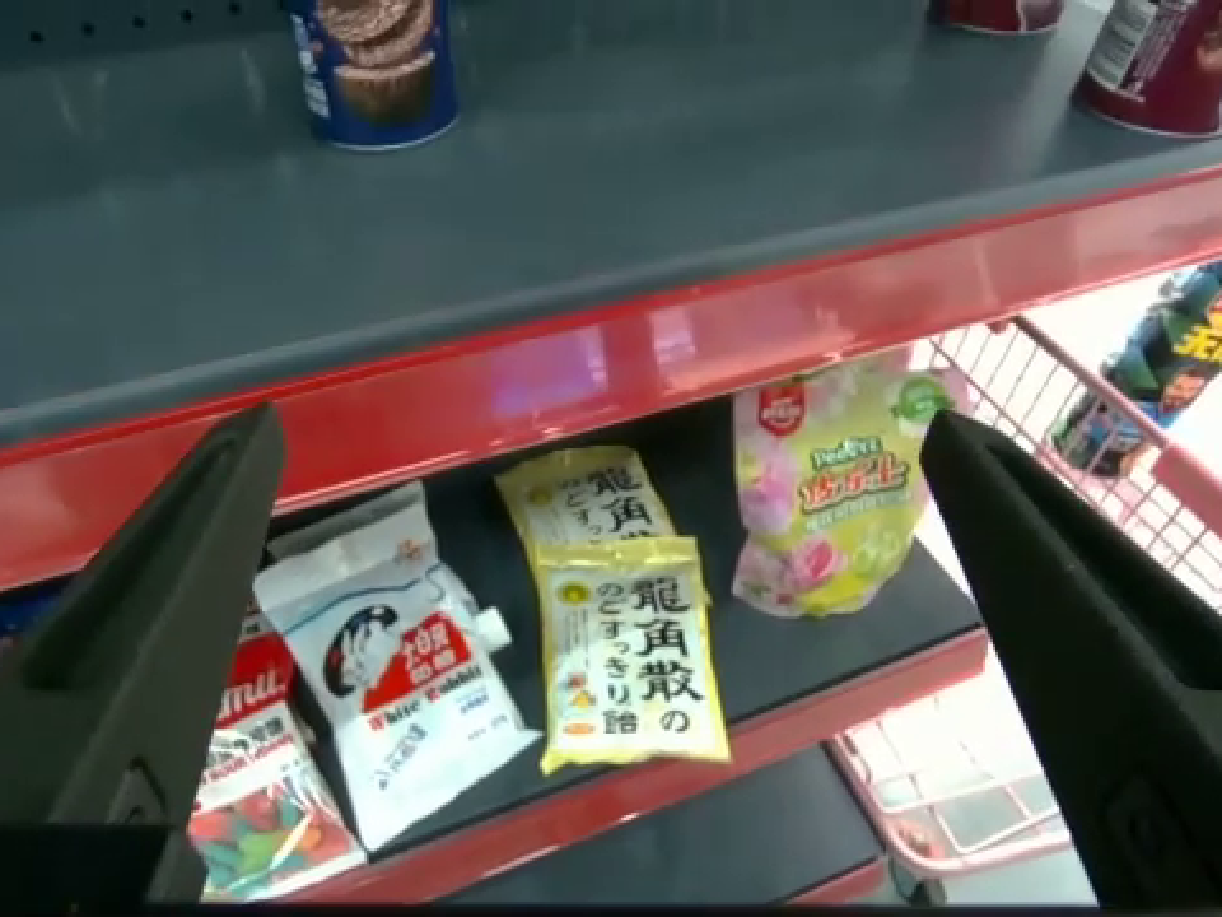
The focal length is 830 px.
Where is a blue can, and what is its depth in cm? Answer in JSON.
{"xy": [375, 42], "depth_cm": 31.6}
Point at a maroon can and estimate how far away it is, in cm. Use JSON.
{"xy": [1185, 54], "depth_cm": 33.1}
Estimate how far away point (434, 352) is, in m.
0.26
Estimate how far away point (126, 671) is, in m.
0.08
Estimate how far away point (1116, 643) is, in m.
0.09
